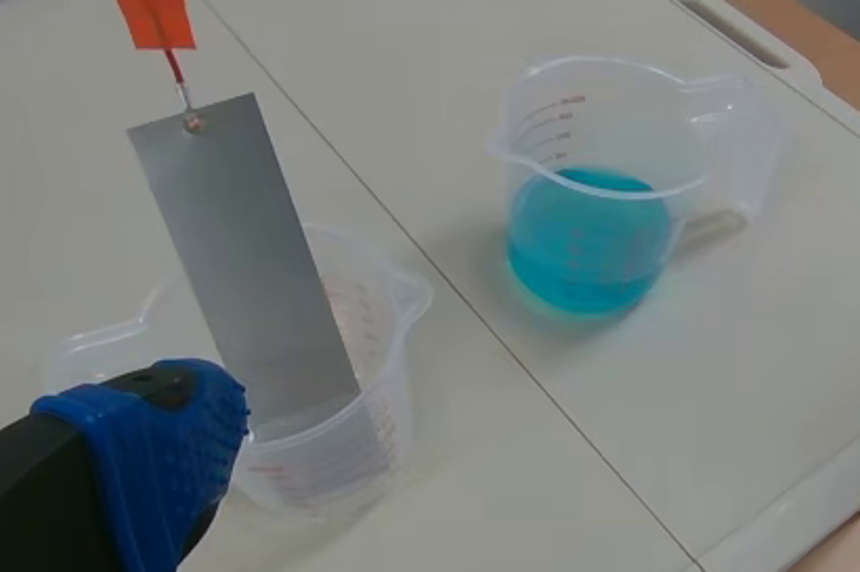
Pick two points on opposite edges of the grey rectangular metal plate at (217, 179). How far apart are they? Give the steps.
Actual size: about 4.2 cm
Edges: (193, 287), (308, 245)
Apparent size = sqrt((308 - 193)^2 + (287 - 245)^2) = 122 px
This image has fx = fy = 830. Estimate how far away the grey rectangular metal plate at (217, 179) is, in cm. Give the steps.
Distance = focal length * actual size / apparent size = 830 * 4.2 / 122 = 28.6 cm
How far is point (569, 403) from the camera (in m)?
0.360
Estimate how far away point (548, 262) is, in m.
0.362
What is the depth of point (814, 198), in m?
0.436
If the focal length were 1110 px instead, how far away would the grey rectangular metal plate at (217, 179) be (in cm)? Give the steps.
Distance = focal length * actual size / apparent size = 1110 * 4.2 / 122 = 38.2 cm
